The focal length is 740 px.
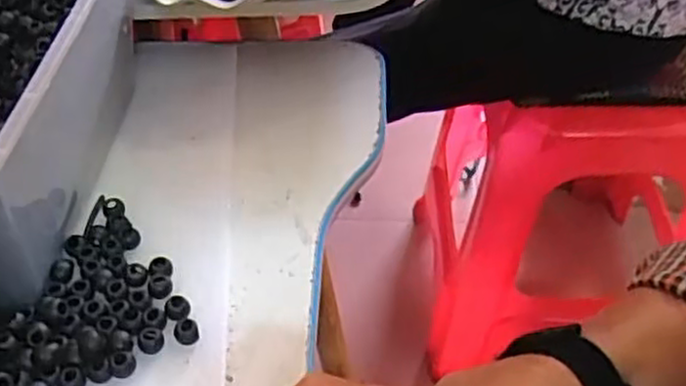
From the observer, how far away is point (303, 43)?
2.181 feet

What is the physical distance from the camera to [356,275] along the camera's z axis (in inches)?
54.63

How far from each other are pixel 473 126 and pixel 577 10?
1.670 feet

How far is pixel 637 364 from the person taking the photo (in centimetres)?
35.4

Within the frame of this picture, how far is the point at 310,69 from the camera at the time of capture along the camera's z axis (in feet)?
2.09

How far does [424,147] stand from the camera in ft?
4.40

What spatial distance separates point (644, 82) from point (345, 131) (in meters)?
0.44

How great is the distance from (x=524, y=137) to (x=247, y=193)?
1.453ft

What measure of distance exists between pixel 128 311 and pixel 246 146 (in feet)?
0.61

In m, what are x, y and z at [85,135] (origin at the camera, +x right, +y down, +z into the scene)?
(-0.193, -0.043, 0.529)

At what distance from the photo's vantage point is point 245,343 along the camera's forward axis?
44.4 cm

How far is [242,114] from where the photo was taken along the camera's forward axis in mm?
596

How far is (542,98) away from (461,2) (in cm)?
13.9

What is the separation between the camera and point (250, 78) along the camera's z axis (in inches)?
24.77

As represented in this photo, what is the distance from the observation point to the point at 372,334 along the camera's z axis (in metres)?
1.40

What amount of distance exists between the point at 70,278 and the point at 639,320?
0.33 meters

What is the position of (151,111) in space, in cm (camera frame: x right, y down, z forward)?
(-15.7, -6.6, 58.6)

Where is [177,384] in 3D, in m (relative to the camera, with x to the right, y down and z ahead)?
(-0.097, 0.111, 0.413)
